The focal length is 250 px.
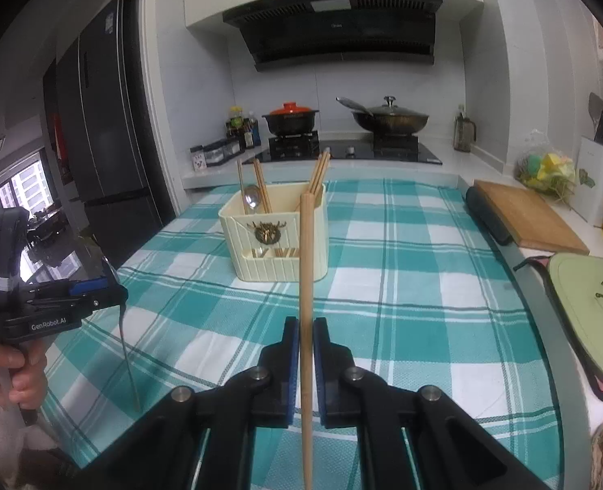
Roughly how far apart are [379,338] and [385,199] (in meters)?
0.44

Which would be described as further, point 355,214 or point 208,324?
point 355,214

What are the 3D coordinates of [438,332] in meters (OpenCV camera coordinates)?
(0.179, 0.113, 0.275)

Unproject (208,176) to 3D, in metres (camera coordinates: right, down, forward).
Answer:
(-0.354, -0.261, 0.879)

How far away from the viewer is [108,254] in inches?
51.28

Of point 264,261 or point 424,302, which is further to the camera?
point 264,261

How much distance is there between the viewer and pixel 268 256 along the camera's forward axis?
38.0cm

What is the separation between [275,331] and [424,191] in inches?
23.18

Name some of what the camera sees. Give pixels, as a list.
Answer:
- chopstick (307,285)

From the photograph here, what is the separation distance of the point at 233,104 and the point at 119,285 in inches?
52.12

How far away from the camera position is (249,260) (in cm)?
38.6

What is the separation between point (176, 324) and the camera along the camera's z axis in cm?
33.7

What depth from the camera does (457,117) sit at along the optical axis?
900mm

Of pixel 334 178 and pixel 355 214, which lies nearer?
pixel 355 214

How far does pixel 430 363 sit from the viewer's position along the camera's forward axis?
0.787 ft

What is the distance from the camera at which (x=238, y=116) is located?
3.774 ft

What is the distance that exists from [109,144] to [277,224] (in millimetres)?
1105

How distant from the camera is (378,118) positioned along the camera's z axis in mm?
774
